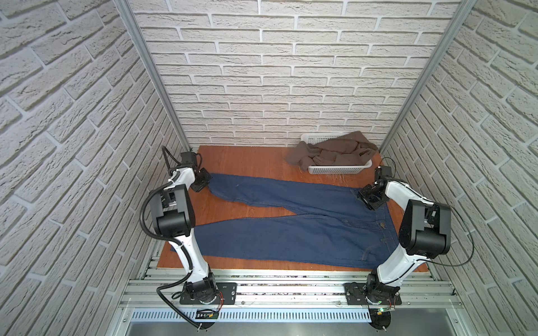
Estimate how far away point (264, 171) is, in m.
1.139
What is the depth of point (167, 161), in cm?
81.7
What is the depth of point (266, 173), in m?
1.133
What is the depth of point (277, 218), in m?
0.953
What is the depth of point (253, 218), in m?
0.951
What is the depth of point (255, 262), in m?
0.830
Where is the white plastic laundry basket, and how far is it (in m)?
(310, 139), 1.209 m
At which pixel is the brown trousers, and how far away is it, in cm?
(324, 152), 117.8 cm
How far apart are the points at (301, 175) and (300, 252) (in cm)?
42.2
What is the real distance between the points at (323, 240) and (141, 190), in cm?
79.4
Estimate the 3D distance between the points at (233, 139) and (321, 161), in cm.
53.8
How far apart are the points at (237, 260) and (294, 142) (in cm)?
73.1
